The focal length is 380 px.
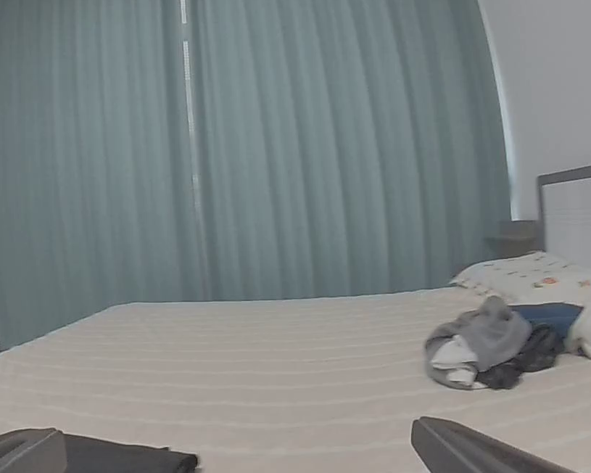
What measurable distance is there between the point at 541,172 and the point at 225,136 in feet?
5.163

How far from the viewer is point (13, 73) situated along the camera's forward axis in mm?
2018

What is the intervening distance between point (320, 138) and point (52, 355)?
62.44 inches

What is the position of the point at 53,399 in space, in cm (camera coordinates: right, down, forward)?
(-49.4, 34.4, 64.1)

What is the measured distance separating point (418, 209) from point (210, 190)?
110.2 cm

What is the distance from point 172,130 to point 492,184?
177.0 centimetres

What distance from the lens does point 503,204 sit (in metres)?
1.943

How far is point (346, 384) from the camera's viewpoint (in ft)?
2.446

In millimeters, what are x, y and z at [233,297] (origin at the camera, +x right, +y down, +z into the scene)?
(-331, 335, 2017)

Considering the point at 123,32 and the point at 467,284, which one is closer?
the point at 467,284

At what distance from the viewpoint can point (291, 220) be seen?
1.984 metres

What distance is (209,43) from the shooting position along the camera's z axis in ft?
6.413

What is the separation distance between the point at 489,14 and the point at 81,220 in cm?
261.3

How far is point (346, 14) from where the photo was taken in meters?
1.910

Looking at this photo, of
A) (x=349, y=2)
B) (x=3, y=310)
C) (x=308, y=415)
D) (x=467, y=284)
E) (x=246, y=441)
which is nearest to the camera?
(x=246, y=441)

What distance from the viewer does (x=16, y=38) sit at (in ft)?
6.582

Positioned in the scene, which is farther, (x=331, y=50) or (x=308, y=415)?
(x=331, y=50)

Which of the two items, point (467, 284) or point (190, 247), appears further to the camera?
point (190, 247)

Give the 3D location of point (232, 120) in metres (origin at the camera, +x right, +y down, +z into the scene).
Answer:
(-0.330, -0.632, 1.974)

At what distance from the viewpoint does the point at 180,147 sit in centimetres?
199.4

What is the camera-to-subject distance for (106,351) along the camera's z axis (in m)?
0.986

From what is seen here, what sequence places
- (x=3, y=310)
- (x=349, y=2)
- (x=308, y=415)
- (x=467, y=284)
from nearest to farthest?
(x=308, y=415) → (x=467, y=284) → (x=349, y=2) → (x=3, y=310)

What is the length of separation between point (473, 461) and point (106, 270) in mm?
2295
